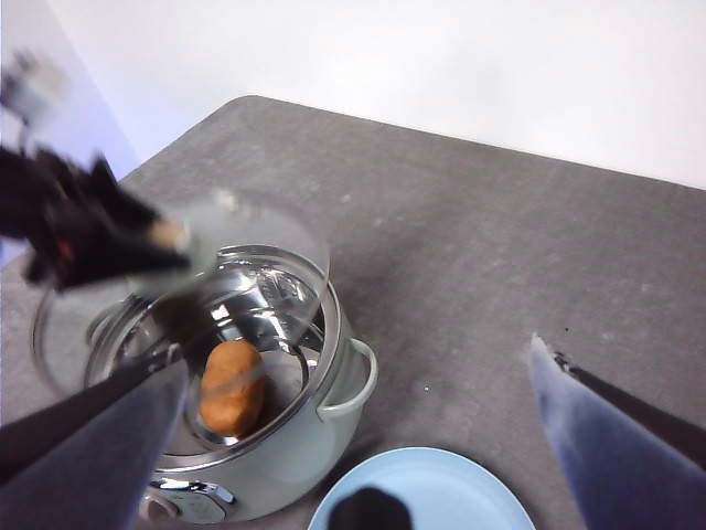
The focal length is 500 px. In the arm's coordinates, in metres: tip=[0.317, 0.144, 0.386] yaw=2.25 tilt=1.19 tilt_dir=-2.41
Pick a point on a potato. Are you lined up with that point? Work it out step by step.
Potato: pixel (233, 384)
Going straight down, the gripper lands: below the image
Error right in the image ≈ -0.146 m
Error up in the image ≈ 0.174 m
Image right, in the arm's axes = (cos(yaw), sin(yaw)) = (cos(2.25), sin(2.25)) = (-0.628, 0.778)
Image up, in the arm's axes = (-sin(yaw), cos(yaw)) = (-0.778, -0.628)
Move = error right · image right + error up · image up = -0.146 · (-0.628, 0.778) + 0.174 · (-0.778, -0.628) = (-0.044, -0.223) m
New position = tip + move = (0.317, 0.144) + (-0.044, -0.223) = (0.273, -0.079) m
Distance to move = √((-0.044)² + (-0.223)²) = 0.227 m
Lined up (within 0.02 m)? 0.227 ≥ 0.02, so no
